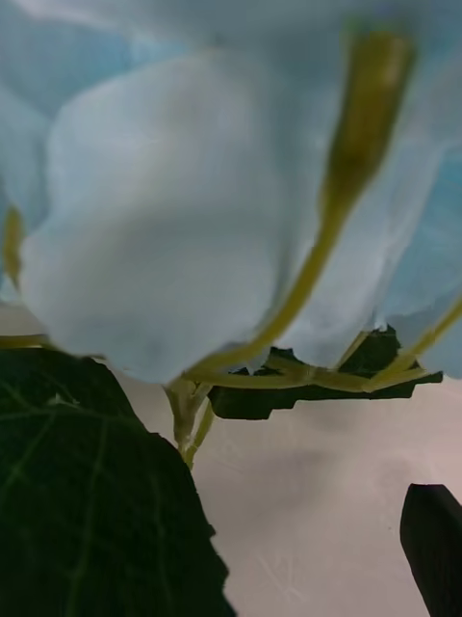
<question>Find the depth of point (264, 553).</question>
<answer>5.0 inches.</answer>
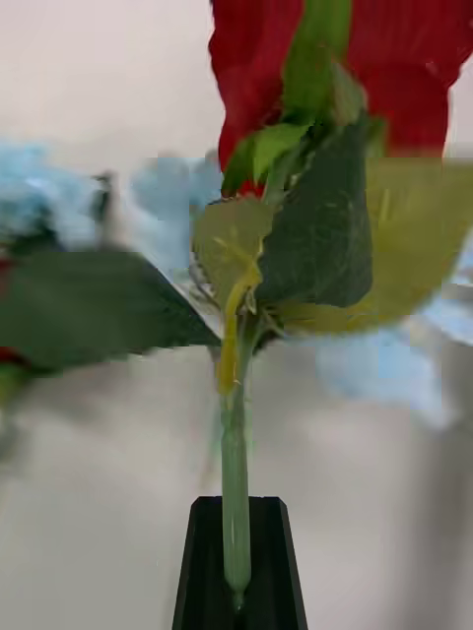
<question>Find the depth of point (163, 437).</question>
<answer>9.6 inches.</answer>
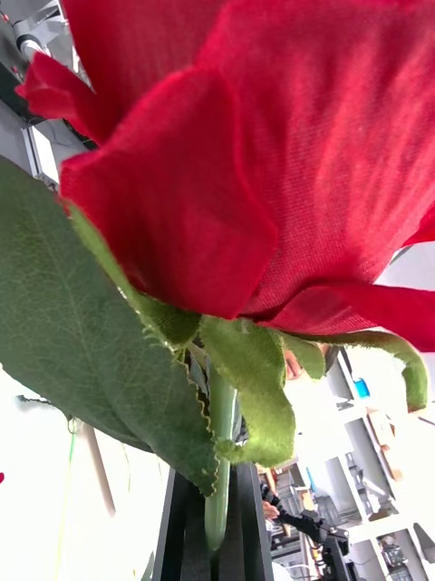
<question>Find the depth of point (80, 448).</question>
<answer>21.2 inches.</answer>
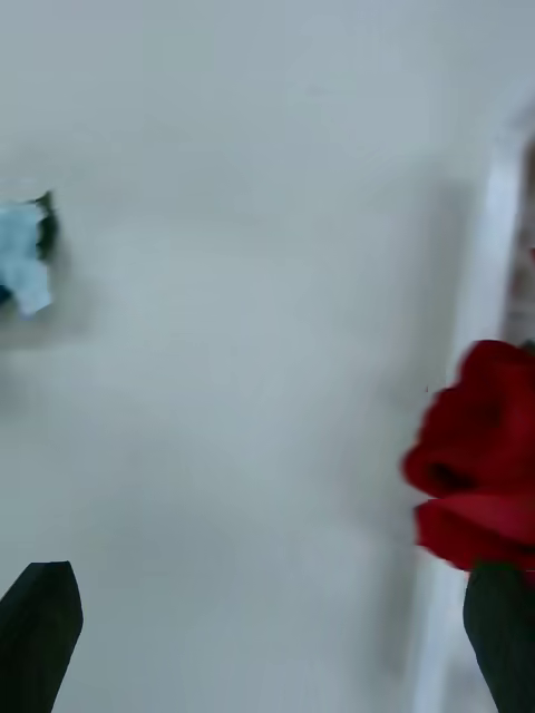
<question>Find the depth of the blue flower at (22, 262).</question>
<answer>10.6 inches.</answer>
